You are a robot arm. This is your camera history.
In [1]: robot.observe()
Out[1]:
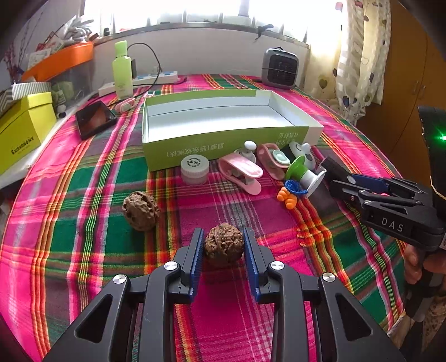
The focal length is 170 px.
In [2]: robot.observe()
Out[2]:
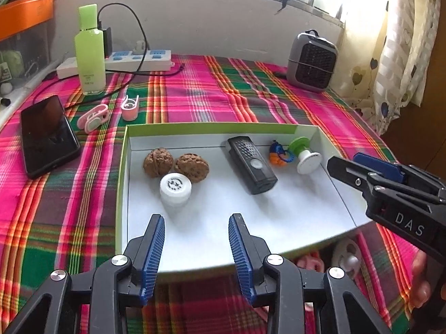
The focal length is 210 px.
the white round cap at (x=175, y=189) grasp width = 1.1 inches
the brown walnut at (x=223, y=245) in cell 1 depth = 3.9 inches
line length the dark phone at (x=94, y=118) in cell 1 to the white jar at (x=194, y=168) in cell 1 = 10.1 inches
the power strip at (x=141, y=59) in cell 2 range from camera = 14.8 inches
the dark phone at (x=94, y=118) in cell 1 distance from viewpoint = 9.3 inches
